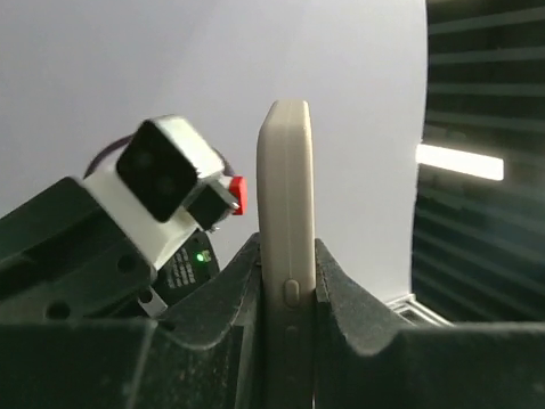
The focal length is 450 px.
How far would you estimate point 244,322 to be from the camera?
0.08m

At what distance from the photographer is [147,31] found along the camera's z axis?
63.3cm

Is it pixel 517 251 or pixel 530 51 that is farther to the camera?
pixel 517 251

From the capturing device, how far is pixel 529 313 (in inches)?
96.07

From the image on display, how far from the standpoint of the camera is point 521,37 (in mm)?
2081

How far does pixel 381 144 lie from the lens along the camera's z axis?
0.82m

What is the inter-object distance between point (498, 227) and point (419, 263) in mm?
744

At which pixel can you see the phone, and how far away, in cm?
(285, 258), 9.7 cm

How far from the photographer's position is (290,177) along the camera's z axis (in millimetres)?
95

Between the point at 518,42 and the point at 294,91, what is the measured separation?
1.91 m

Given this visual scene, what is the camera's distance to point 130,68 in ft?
2.09

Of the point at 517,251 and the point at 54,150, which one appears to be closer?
the point at 54,150

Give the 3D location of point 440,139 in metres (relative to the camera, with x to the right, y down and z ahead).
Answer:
(1.047, -0.404, 2.718)

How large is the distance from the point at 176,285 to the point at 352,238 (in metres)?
0.62

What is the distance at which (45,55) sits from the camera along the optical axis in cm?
60.5

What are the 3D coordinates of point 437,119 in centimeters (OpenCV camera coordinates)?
(102.5, -53.2, 271.3)

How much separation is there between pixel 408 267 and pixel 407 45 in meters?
0.46

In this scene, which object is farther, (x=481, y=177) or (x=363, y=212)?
(x=481, y=177)
